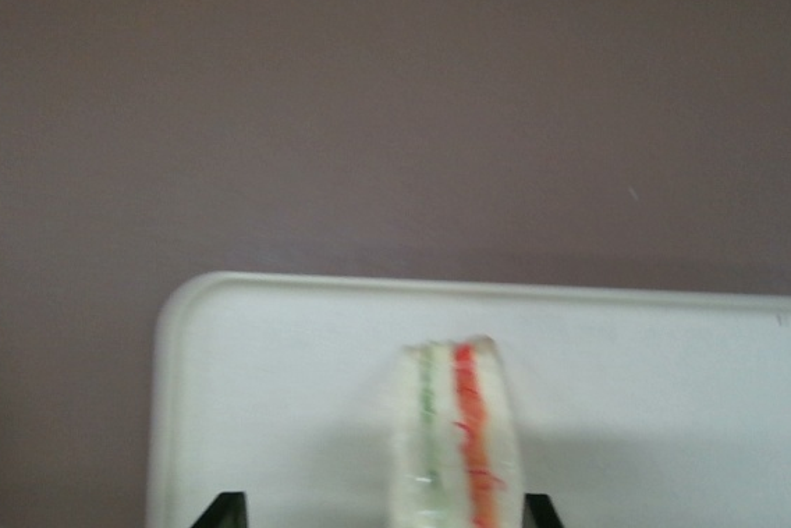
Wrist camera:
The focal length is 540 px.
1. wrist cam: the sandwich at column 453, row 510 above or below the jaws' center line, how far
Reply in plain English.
Offset is 4.8 cm down.
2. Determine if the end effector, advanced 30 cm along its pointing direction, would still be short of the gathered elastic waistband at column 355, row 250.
I'd need a view that shows the gathered elastic waistband, and this one doesn't.
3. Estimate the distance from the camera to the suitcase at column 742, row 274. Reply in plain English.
I'd need a view that shows the suitcase, and this one doesn't.
